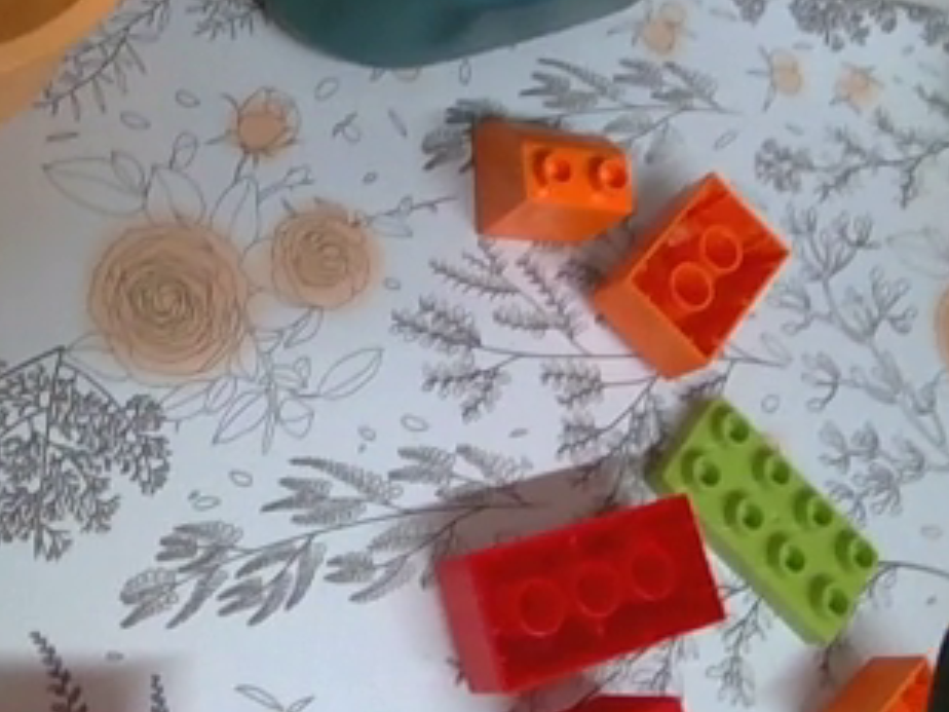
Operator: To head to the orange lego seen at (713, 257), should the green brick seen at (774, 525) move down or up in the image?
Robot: up
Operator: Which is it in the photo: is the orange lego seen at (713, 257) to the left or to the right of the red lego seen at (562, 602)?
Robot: right
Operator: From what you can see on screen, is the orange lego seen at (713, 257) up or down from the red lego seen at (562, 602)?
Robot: up
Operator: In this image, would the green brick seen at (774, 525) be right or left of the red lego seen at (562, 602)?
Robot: right
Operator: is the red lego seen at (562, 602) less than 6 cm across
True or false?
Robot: true
